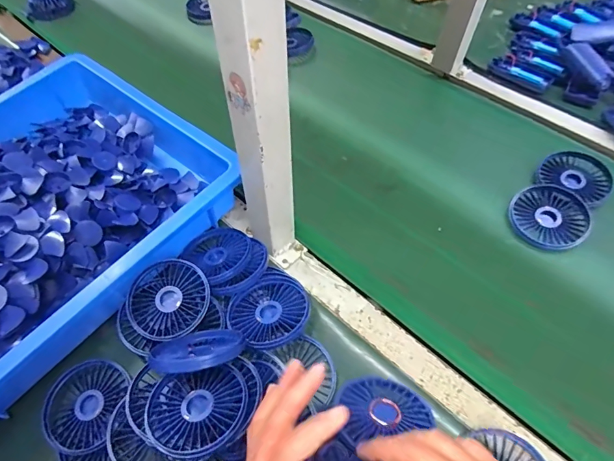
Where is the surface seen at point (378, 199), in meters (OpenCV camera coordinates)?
(0.089, -0.039, 0.535)

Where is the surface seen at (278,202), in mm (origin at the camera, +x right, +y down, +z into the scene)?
(-32, -29, 431)

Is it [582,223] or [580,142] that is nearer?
[582,223]

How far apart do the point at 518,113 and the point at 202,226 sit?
0.52 metres

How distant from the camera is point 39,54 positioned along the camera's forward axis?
2.363 ft

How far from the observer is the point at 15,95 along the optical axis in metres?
0.56

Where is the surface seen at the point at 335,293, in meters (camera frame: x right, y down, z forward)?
(0.032, 0.073, 0.477)

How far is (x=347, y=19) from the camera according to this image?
0.77 m

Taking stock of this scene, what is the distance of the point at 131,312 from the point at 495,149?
0.59 m

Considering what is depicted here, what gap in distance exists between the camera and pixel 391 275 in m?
0.56

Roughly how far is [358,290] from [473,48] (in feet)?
1.70

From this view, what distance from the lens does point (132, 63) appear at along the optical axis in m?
1.10

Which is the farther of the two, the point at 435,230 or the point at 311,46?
the point at 311,46

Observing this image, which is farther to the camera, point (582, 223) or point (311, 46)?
point (311, 46)

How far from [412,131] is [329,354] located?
1.426 feet

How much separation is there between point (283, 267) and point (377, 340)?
5.34 inches

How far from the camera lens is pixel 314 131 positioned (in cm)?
64.1

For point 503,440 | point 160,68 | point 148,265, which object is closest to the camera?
point 503,440

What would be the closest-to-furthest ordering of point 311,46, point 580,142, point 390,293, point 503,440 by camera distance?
point 503,440 → point 390,293 → point 580,142 → point 311,46

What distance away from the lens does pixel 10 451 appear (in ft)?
1.24

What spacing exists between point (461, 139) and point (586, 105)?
0.542ft

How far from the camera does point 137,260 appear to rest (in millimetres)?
422

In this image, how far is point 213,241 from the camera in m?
0.50
